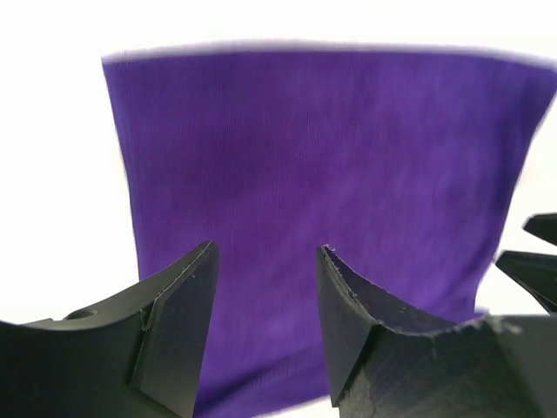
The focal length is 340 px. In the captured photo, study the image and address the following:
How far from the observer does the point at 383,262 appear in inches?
10.80

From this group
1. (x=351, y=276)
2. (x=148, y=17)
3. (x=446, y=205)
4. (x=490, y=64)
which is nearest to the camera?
(x=351, y=276)

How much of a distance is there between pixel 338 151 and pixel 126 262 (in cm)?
15.0

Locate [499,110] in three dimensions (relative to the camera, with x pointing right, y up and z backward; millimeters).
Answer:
(169, 78, -256)

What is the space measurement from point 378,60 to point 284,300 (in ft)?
0.57

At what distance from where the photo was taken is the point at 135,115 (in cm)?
17.3

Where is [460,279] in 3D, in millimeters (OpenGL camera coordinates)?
(173, -63, -319)

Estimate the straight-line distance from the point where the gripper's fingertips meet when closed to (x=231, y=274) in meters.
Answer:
0.09

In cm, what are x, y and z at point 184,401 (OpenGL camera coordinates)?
(-2.8, -5.7, -10.2)

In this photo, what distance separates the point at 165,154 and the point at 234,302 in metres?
0.11

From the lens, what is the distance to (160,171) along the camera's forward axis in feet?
0.62

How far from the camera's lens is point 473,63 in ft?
0.77

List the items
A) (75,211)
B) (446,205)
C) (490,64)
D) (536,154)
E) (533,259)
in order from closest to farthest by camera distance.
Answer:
(75,211)
(533,259)
(490,64)
(446,205)
(536,154)

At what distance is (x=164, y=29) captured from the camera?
0.557 feet

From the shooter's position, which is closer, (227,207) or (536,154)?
(227,207)

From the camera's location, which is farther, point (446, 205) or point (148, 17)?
point (446, 205)

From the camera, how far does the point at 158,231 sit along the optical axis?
0.653 ft

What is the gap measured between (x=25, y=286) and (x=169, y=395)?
0.15 m

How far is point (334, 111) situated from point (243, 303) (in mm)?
143

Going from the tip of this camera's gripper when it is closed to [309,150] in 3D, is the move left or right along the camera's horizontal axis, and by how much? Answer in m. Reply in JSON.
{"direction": "right", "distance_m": 0.026}

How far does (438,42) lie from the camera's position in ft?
0.73

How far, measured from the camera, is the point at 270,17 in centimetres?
18.4

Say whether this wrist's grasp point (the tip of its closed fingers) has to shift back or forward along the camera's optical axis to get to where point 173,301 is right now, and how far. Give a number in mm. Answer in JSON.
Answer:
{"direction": "back", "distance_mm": 59}

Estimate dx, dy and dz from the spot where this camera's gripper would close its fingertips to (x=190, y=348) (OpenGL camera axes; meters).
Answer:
(-0.022, -0.026, 0.041)

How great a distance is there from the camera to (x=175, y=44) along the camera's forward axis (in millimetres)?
174

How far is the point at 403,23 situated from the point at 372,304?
19.8 cm

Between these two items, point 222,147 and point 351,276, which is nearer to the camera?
point 351,276
